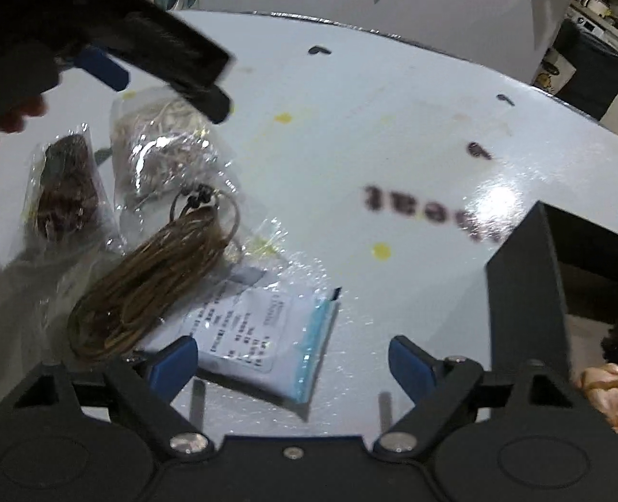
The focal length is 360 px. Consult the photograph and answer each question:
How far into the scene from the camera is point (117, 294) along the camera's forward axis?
0.169 metres

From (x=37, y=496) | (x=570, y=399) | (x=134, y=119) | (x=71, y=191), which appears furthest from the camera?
(x=134, y=119)

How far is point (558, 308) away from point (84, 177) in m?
0.302

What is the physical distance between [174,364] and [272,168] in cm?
18.5

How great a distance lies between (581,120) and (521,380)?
23.41 inches

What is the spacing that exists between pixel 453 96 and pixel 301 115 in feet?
0.667

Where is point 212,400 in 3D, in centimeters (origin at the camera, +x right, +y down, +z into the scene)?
(-4.8, 7.5, 16.3)

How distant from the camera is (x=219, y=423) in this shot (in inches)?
6.19

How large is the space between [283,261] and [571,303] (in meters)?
0.223

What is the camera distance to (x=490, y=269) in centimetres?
22.6

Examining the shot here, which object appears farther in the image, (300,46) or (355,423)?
(300,46)

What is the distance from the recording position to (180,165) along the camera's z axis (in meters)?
0.213

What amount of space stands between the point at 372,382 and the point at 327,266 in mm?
75

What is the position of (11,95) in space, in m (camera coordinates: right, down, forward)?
(-0.132, -0.071, 0.106)

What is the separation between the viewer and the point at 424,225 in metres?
0.248

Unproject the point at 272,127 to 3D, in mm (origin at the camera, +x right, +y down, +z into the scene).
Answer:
(-30, -105, 290)

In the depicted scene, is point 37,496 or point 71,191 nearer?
point 37,496

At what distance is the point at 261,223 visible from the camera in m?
0.230

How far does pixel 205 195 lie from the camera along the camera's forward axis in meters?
0.201

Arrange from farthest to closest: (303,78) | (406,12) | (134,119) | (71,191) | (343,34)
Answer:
1. (406,12)
2. (343,34)
3. (303,78)
4. (134,119)
5. (71,191)

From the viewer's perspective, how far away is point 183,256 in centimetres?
18.5

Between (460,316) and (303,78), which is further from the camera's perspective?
(303,78)

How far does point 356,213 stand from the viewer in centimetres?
24.5
